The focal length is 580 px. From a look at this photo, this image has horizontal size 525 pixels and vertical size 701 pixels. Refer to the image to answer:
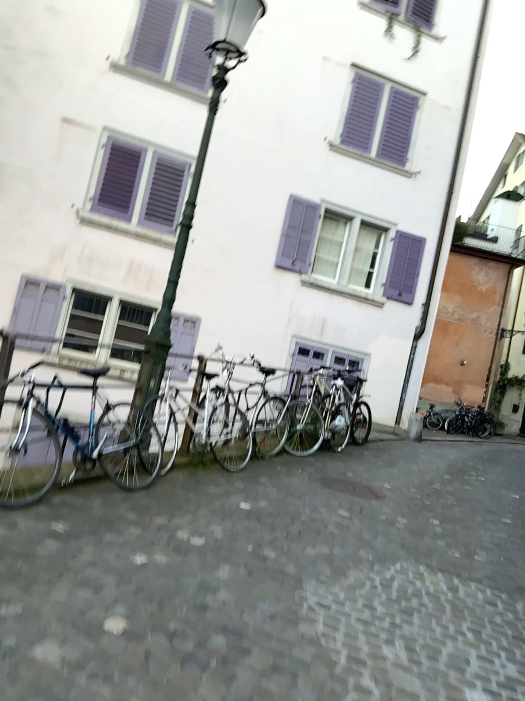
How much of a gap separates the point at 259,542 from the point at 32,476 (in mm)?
1491

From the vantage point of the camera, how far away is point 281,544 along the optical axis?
12.0 ft

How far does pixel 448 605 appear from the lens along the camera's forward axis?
327 centimetres

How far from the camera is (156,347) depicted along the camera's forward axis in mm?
4855

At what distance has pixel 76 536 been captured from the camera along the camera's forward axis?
10.1 ft

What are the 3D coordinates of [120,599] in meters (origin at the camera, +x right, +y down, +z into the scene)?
(-0.61, 1.10, 2.52)

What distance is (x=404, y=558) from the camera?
12.8ft

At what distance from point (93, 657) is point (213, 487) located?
254cm

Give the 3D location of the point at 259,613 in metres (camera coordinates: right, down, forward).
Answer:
(-0.01, 1.23, 2.67)

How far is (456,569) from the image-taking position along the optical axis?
3.93 m

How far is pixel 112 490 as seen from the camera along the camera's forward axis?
157 inches

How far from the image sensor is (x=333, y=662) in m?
2.41

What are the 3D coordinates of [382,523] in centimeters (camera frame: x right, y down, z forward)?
(96, 142, 462)

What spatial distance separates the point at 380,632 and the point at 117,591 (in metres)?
1.23

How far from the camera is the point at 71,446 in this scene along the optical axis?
3.91 metres
